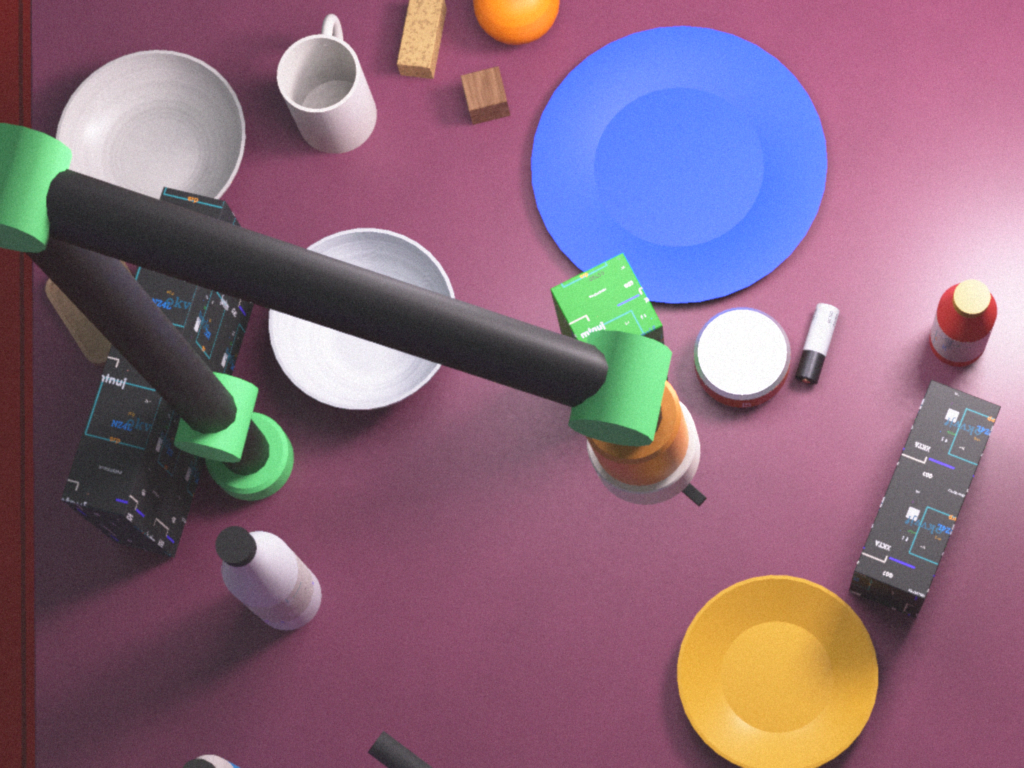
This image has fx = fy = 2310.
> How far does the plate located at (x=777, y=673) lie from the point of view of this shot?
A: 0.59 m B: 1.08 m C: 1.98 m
C
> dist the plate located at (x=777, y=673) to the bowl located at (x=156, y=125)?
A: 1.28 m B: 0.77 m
B
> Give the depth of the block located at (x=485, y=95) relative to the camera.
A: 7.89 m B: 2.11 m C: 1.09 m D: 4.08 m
B
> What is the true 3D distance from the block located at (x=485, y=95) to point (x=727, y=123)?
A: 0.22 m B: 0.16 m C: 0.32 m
A
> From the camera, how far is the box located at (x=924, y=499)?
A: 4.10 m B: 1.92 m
B
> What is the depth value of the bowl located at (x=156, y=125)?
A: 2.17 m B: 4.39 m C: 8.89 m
A
